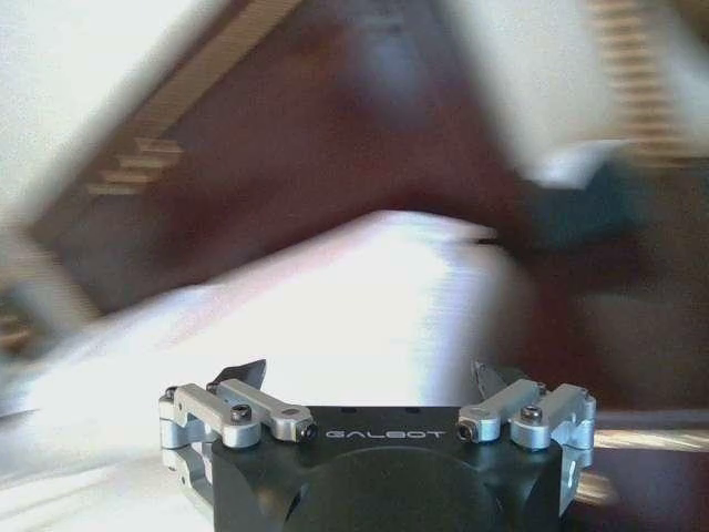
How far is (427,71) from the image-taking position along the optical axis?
29.49 inches

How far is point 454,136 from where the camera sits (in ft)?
2.569

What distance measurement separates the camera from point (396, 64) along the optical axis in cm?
76.2

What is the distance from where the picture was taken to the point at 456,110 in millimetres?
762

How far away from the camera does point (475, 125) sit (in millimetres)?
769

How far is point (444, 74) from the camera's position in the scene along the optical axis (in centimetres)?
74.4
